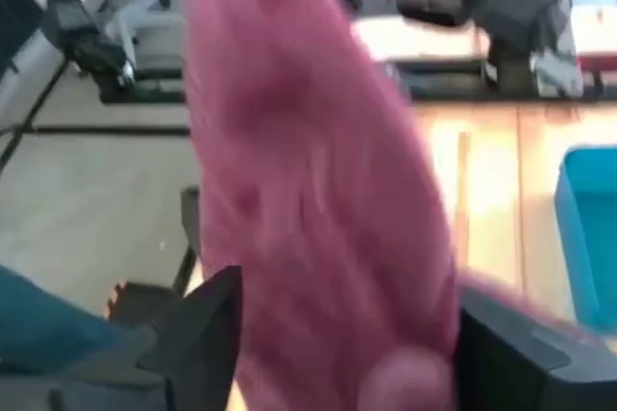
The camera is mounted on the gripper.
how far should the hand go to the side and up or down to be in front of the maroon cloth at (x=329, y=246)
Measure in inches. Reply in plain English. Needs 0.1 inches left and 0.8 inches up to point at the maroon cloth at (x=329, y=246).
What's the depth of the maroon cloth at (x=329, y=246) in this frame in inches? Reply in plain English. About 3.4 inches from the camera.
